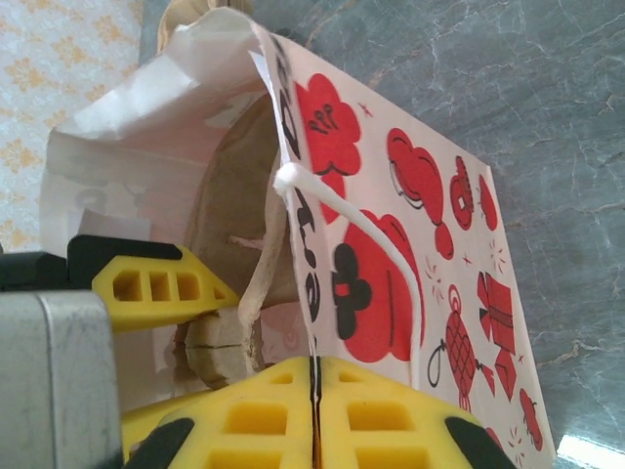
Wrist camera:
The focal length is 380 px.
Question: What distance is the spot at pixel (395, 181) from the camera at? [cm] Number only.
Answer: 14.4

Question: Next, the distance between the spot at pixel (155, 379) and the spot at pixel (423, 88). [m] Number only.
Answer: 0.306

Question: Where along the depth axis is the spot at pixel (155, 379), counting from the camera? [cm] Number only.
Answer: 15.4

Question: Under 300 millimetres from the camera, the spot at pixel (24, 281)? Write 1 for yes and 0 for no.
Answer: 1

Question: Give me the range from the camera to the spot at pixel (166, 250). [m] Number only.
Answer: 0.142

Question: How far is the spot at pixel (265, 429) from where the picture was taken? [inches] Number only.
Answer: 2.8

